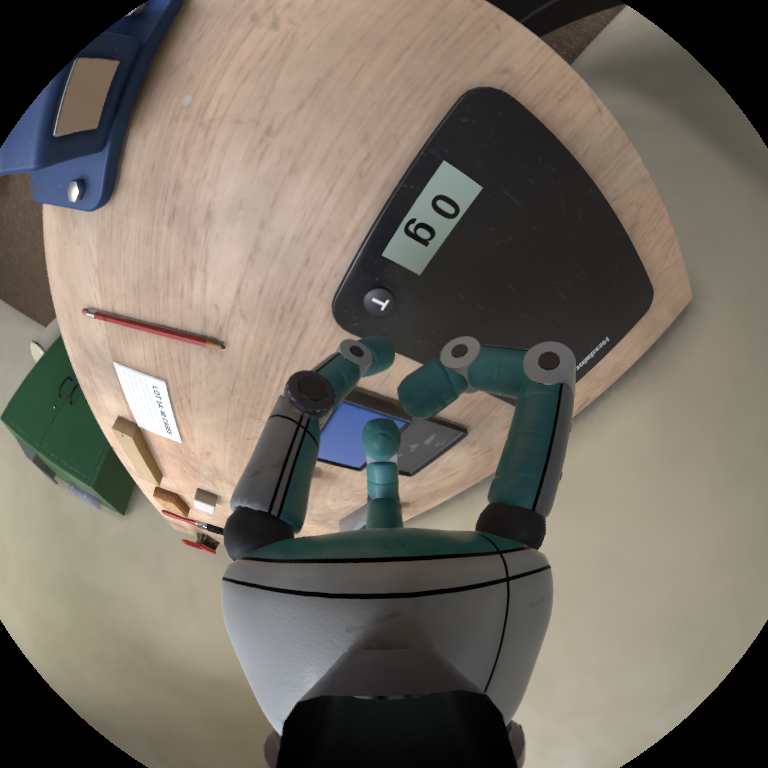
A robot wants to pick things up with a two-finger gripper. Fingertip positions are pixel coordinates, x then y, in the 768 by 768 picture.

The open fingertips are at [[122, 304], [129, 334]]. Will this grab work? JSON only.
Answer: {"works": true}

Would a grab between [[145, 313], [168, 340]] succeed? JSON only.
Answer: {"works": false, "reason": "slips"}

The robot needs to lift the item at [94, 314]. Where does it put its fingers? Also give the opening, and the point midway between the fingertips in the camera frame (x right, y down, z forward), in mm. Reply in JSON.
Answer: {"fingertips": [[140, 310], [145, 336]], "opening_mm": 28, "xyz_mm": [-204, -51, 162]}

